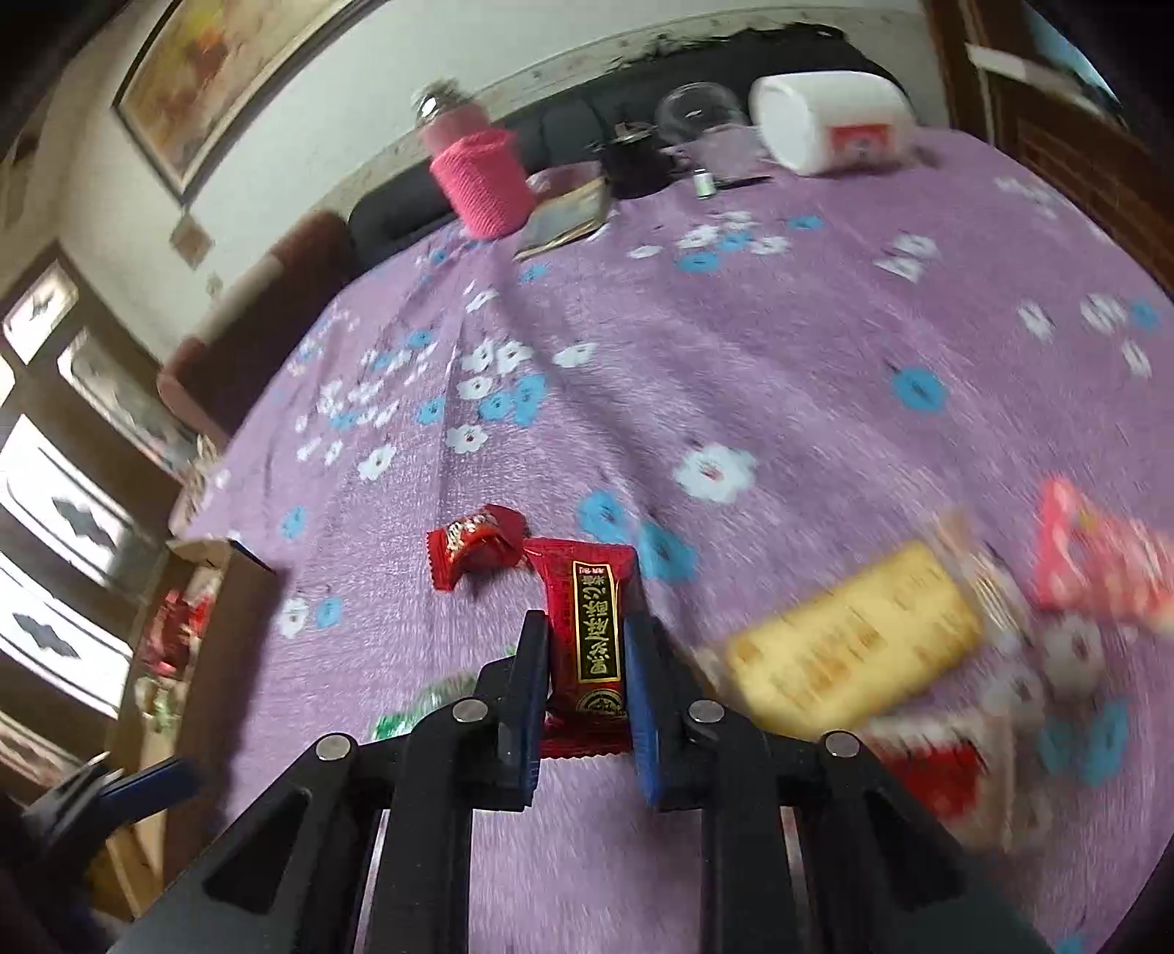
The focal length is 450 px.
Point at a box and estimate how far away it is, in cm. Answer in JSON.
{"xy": [218, 680], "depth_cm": 18.1}
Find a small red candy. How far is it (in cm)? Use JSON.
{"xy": [483, 541], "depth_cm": 15.3}
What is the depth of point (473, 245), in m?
0.404
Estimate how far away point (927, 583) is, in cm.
9.1
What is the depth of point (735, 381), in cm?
16.4
